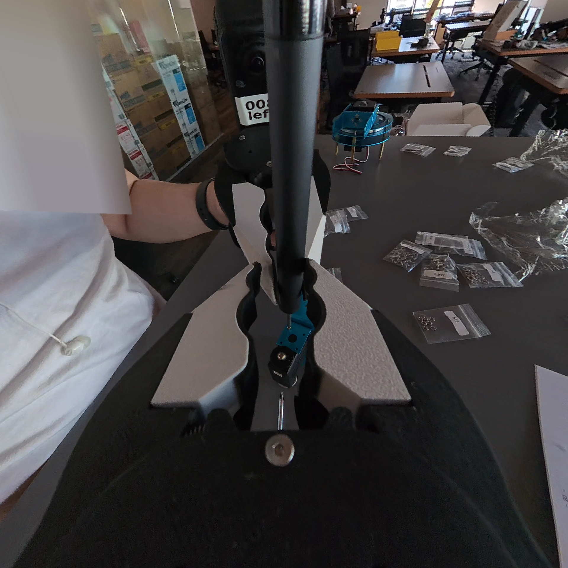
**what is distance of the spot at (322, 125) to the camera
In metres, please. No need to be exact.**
3.67 metres.

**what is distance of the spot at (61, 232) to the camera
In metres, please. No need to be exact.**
0.23 metres.

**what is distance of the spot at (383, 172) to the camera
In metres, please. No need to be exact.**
0.49 metres.

